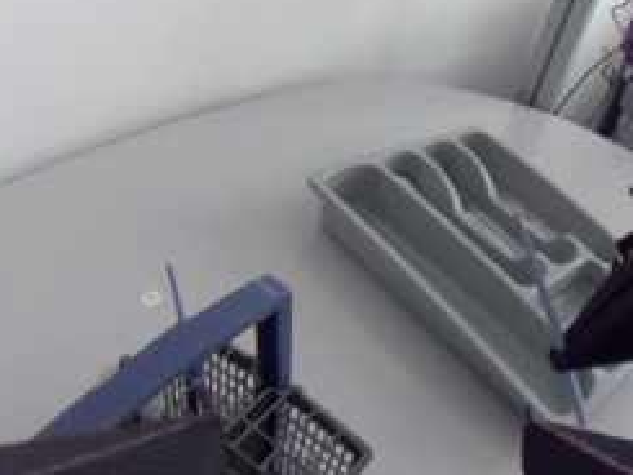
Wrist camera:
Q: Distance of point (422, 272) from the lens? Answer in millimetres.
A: 605 millimetres
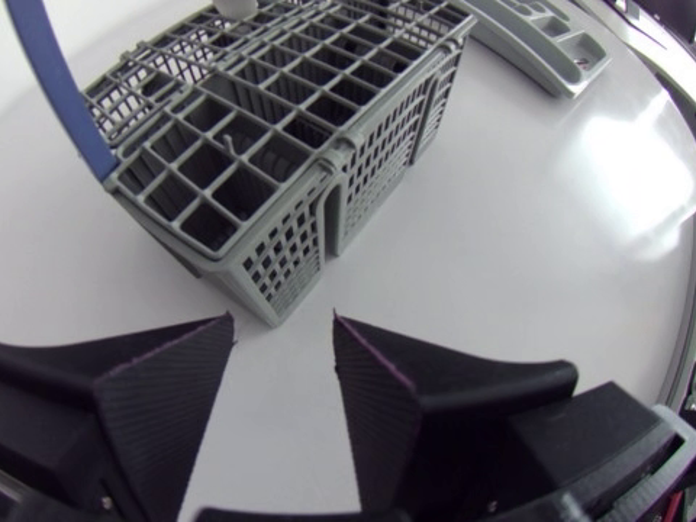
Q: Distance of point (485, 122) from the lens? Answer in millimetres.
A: 279 millimetres
